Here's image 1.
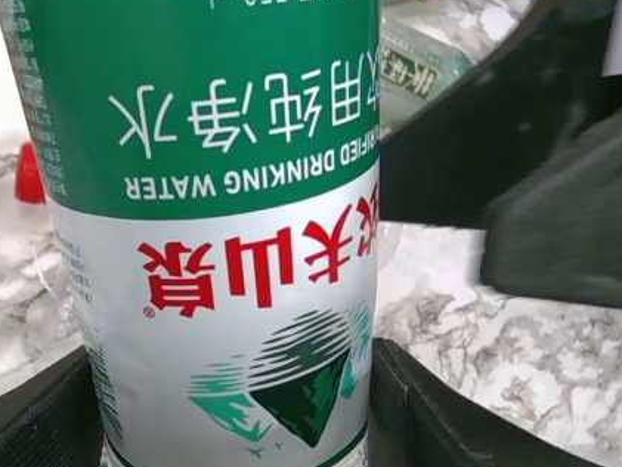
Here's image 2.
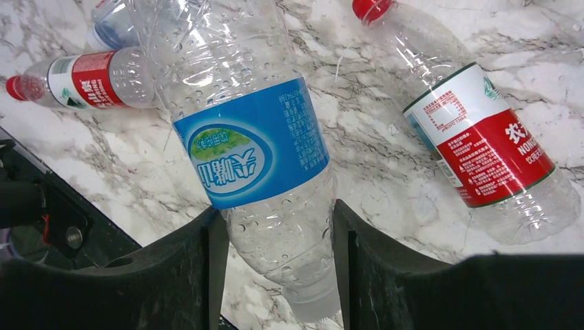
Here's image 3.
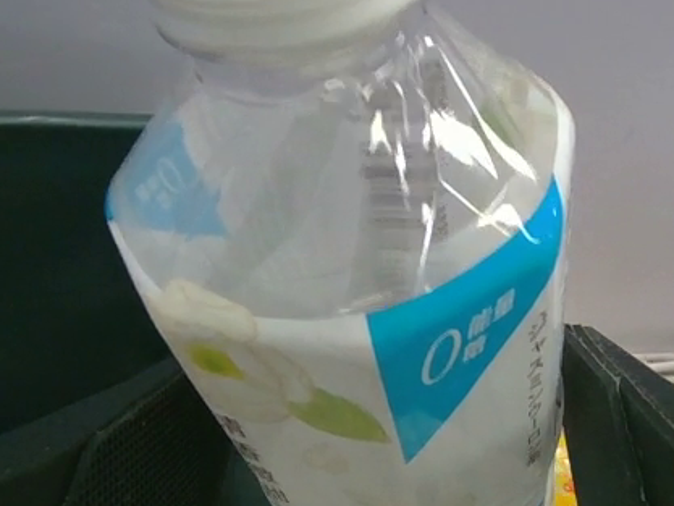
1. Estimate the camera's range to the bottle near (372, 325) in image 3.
It's 82 mm away.
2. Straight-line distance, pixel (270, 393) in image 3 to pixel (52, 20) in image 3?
I'd say 383 mm.
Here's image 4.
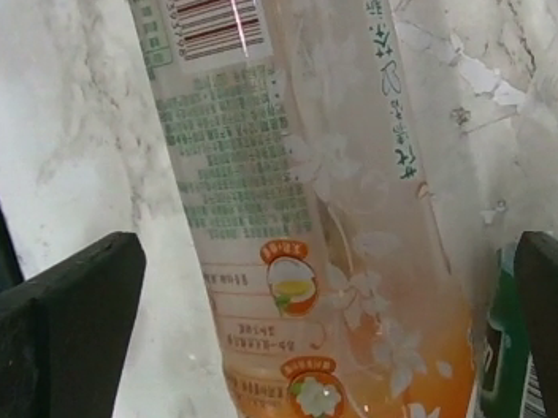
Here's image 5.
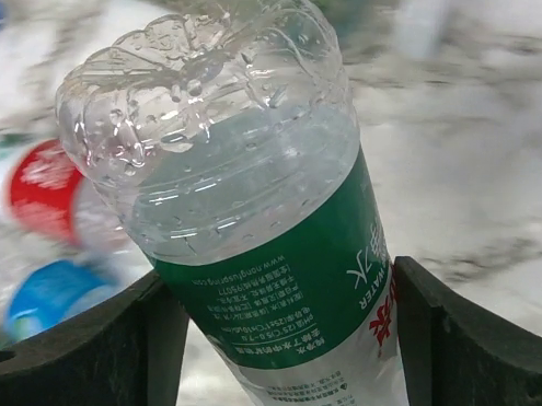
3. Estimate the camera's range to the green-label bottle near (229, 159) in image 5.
It's 88 mm away.
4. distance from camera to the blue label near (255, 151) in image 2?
The depth is 108 mm.
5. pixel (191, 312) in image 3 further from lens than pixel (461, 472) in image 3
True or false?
False
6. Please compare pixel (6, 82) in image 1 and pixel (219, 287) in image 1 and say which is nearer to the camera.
Pretty sure it's pixel (219, 287) in image 1.
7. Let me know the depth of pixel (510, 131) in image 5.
About 220 mm.
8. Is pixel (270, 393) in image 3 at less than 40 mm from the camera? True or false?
False
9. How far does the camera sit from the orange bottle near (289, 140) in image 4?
Its depth is about 141 mm.
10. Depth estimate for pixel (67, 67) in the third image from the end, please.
Roughly 435 mm.
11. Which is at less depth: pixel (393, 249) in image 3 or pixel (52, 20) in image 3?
Pixel (393, 249) in image 3 is closest.
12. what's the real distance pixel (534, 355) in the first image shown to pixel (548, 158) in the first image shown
353 mm or so.
